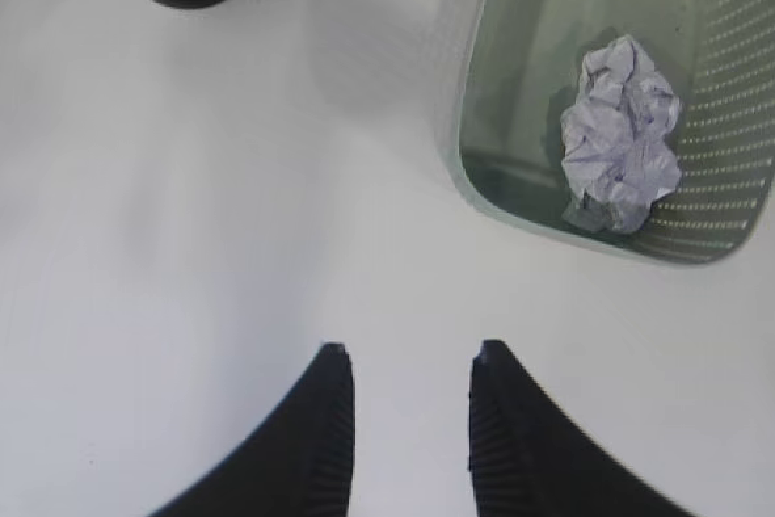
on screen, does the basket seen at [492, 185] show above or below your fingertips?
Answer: The basket seen at [492, 185] appears above the fingertips in the photo.
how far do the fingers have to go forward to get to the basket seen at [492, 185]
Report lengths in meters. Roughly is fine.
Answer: Close to 0.25 meters.
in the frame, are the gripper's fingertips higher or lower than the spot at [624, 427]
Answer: In the frame, the gripper's fingertips appear higher than the spot at [624, 427].
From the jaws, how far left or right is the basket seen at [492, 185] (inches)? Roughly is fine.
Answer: Around 2 inches right.
